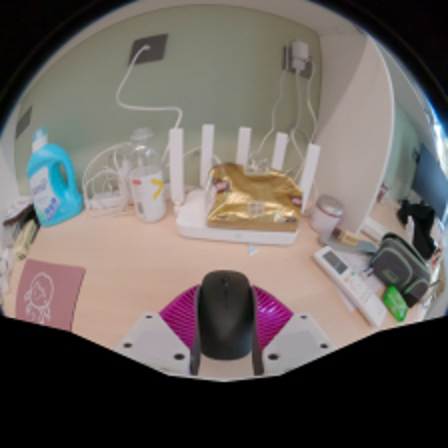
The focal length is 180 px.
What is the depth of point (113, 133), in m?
0.323
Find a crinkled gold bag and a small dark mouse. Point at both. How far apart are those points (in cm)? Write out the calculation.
Crinkled gold bag: at (235, 199), depth ≈ 27.8 cm
Small dark mouse: at (227, 333), depth ≈ 10.4 cm
Difference across the image ≈ 11.6 cm
Depth difference = 27.8 − 10.4 = 17.4 cm
Straight-line distance = √(difference across the image² + depth difference²) = √(11.6² + 17.4²) = 20.9 cm
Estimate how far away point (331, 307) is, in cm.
20.9
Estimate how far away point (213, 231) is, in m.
0.294
